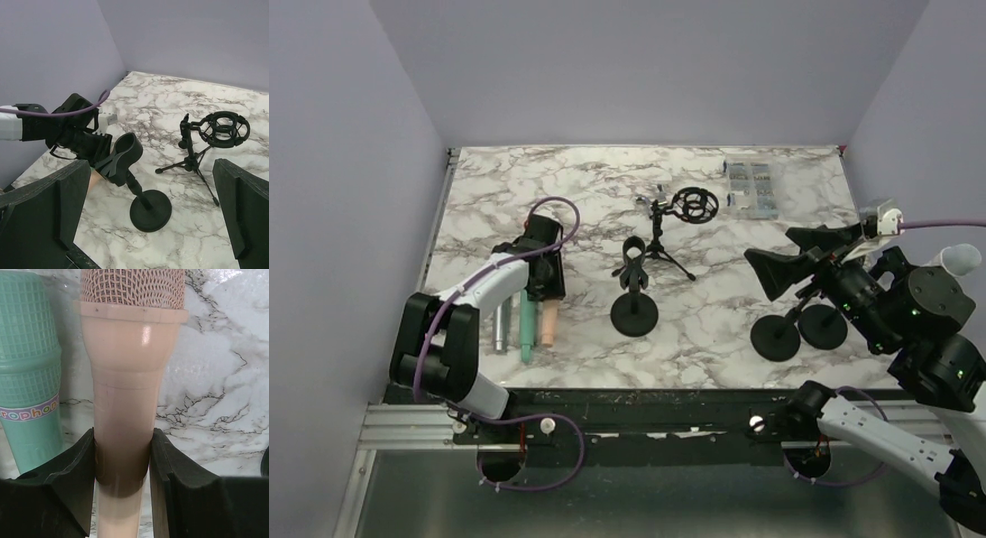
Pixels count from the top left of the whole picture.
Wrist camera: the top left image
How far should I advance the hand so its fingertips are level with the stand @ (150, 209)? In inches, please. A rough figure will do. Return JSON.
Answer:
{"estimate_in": 5}
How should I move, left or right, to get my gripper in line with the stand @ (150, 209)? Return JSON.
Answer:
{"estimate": "left"}
